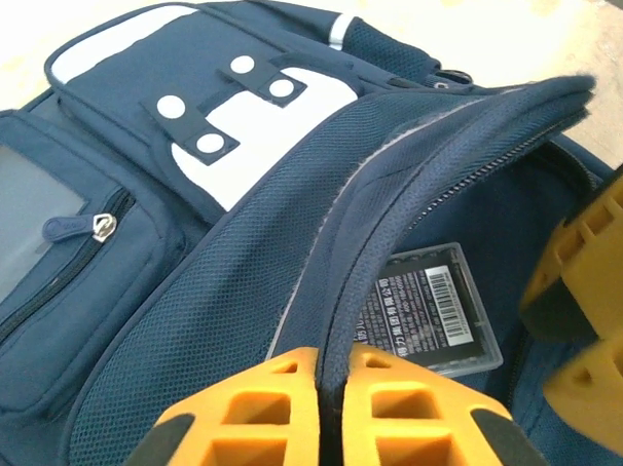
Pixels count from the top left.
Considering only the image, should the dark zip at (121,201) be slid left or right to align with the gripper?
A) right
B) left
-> A
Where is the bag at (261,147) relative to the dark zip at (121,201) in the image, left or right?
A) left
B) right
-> B
